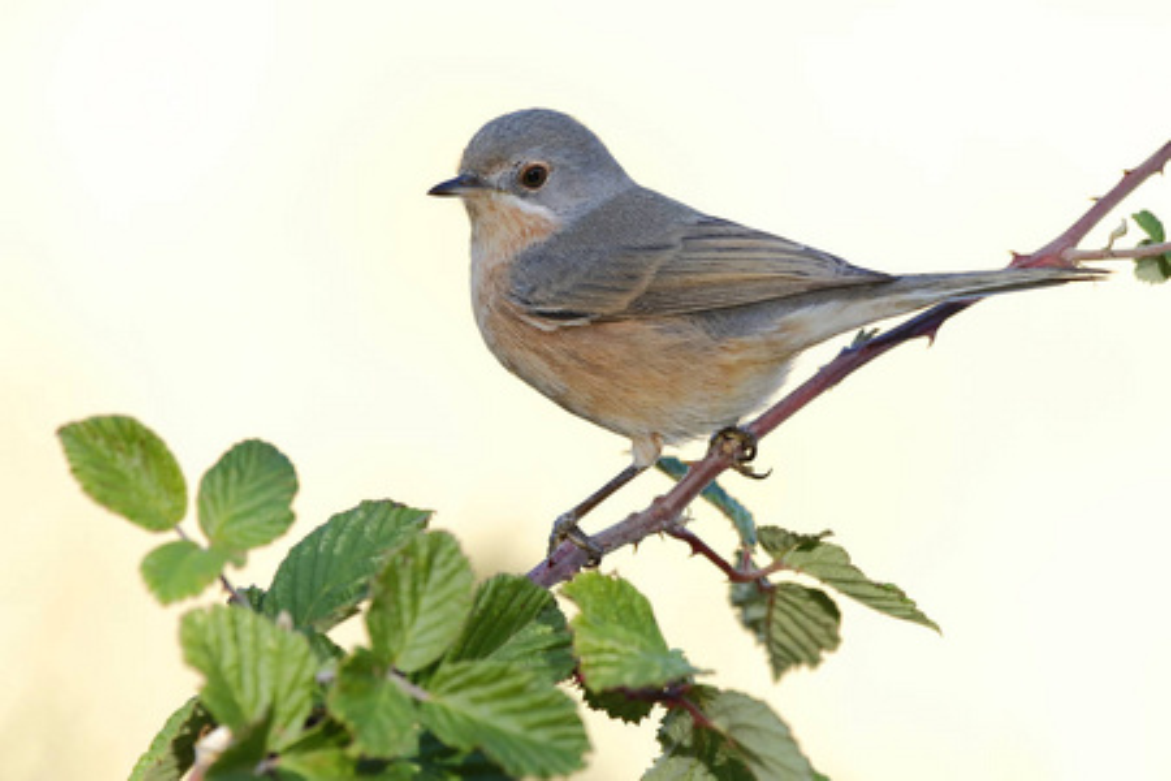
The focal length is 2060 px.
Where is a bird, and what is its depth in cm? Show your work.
Pixel: (651, 292)
Endpoints: (428, 193), (1089, 277)
Apparent span = √((1089 − 428)² + (277 − 193)²) = 666 px
Physical span ≈ 12.2 cm
Depth = focal length × physical span / apparent span = 2060 × 12.2 / 666 = 37.7 cm
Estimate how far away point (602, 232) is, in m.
0.399
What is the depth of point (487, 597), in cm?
21.2
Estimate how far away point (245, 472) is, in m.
0.205
